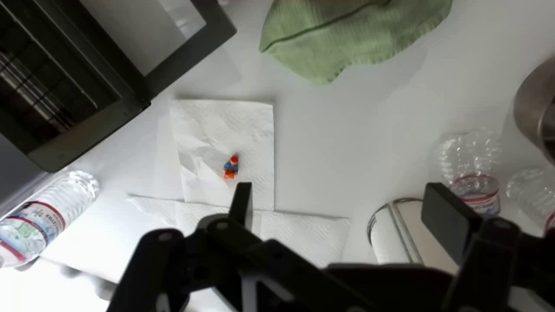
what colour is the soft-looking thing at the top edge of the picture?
it's green.
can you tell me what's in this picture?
a black gripper is over a white table with paper towels, a tiny red and blue object, plastic bottles, a metal container and a few other things around the edges.
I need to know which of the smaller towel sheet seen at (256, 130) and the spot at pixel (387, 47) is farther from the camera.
the smaller towel sheet seen at (256, 130)
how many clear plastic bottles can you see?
there are three clear plastic bottles.
